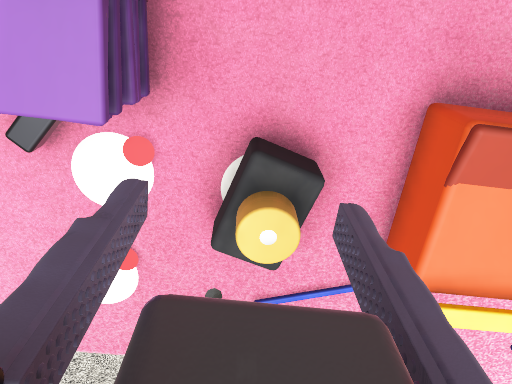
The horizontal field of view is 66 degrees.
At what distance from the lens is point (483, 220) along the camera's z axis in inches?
14.44

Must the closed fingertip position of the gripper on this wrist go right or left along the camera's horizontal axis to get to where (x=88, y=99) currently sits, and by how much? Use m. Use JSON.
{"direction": "left", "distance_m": 0.112}

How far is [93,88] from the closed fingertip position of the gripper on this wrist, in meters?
0.169

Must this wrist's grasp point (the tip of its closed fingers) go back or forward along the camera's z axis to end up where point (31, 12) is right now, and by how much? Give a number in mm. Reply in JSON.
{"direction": "forward", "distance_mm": 84}

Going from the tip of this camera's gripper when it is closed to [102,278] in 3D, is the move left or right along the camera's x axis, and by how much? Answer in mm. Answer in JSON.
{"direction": "left", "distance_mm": 39}

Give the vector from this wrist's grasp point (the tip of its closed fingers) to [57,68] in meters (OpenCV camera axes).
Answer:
(-0.130, -0.091, 0.098)

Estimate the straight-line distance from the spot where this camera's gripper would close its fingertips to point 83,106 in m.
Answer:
0.173

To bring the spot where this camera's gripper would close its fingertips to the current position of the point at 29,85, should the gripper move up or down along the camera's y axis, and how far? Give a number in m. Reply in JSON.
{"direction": "up", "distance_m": 0.081}

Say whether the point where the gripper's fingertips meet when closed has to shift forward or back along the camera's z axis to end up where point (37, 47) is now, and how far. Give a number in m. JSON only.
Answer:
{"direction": "forward", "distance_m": 0.092}

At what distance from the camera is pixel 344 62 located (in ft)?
1.290

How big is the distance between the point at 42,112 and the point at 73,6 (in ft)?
0.250

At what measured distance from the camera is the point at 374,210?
0.461 meters

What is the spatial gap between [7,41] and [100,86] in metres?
0.063

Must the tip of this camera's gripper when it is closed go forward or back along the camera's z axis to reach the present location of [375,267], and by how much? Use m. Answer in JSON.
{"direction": "back", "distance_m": 0.046}

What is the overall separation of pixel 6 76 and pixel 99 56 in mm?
66

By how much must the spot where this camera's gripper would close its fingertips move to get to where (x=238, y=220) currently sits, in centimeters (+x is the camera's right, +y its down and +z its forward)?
(-1.1, 1.9, 19.2)

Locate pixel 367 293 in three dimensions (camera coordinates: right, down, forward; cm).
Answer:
(3.5, 3.2, 12.3)

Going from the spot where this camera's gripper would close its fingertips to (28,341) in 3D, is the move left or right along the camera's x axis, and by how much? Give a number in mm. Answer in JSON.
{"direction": "left", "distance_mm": 41}

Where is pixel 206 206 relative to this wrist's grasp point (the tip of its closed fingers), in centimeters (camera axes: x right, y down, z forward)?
(-5.2, 0.9, 28.6)

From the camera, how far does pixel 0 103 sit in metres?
0.275
